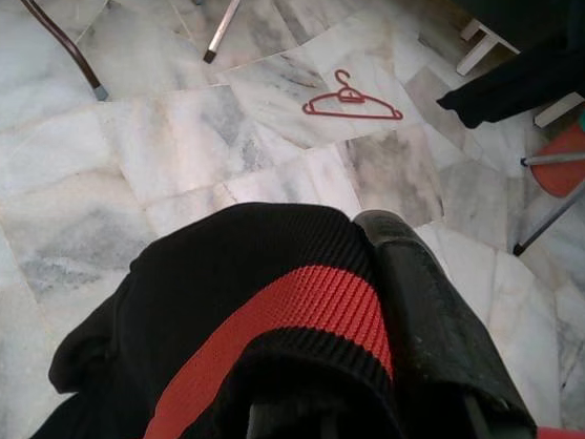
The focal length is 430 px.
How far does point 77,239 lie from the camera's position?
798mm

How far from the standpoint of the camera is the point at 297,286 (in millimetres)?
63

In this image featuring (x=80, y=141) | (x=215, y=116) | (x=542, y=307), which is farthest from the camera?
(x=542, y=307)

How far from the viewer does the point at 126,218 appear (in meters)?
0.85

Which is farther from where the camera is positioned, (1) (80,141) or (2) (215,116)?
(2) (215,116)

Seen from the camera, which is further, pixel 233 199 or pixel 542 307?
pixel 542 307

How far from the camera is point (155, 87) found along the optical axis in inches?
40.00

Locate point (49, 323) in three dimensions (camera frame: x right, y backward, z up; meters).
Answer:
(-0.421, -0.720, -0.181)

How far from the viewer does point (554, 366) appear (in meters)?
1.16

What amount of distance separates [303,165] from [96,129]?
1.622 feet

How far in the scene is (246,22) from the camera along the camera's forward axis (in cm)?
125.2

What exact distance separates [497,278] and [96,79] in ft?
3.78

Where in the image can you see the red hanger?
[349,103]

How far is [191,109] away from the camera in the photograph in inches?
40.63

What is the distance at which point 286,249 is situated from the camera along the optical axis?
2.85 inches

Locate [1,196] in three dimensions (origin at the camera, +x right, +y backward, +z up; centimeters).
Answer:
(-54.3, -77.7, 4.2)

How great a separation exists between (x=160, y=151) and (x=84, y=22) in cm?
38.7

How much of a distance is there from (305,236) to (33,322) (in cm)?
79.9
